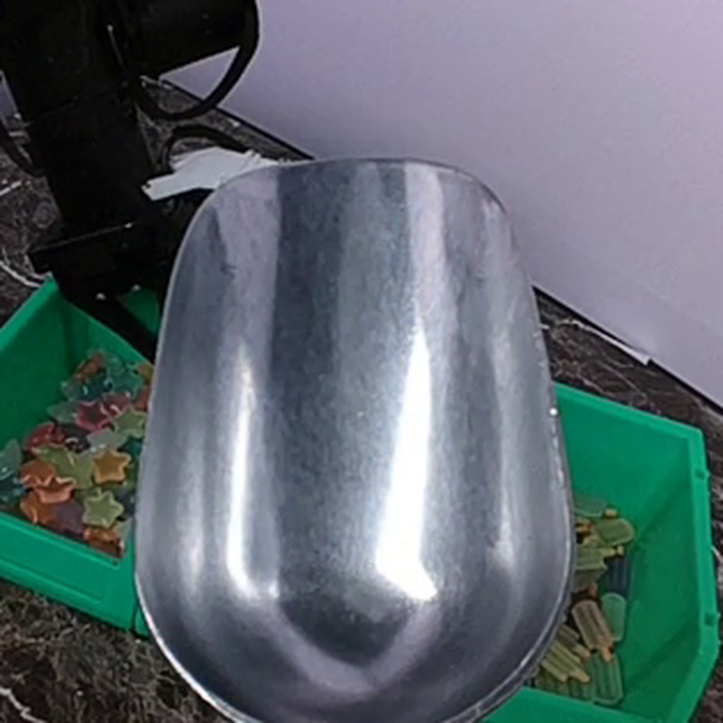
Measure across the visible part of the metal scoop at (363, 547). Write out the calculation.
True span ≈ 5.7 cm
Edge pixels: (136, 547), (572, 547)
Apparent span = 572 - 136 = 436 px
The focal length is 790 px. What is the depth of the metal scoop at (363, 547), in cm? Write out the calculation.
Distance = focal length × true span / apparent span = 790 × 5.7 / 436 = 10.3 cm
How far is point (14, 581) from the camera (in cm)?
33.1
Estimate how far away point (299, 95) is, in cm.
72.0
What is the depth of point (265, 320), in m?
0.118
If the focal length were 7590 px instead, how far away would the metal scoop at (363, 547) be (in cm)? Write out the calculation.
Distance = focal length × true span / apparent span = 7590 × 5.7 / 436 = 99.2 cm
